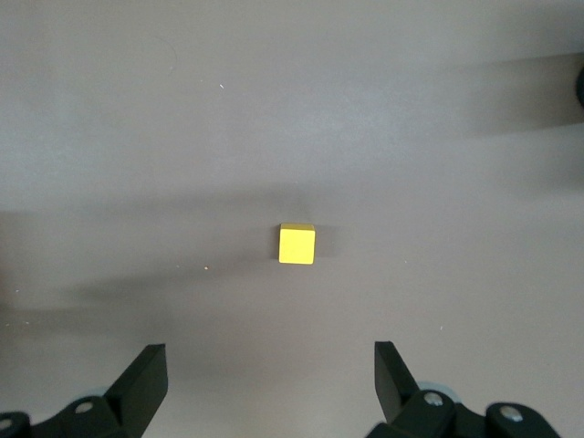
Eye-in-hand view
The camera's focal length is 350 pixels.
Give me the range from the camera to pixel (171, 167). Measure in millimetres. 526 mm.
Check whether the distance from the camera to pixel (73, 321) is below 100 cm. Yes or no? Yes.
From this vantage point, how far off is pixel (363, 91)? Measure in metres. 0.504 m.
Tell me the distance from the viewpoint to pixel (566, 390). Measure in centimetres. 58.3 cm.
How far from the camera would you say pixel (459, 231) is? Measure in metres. 0.538 m.
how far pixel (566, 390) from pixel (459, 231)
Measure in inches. 13.2 in.
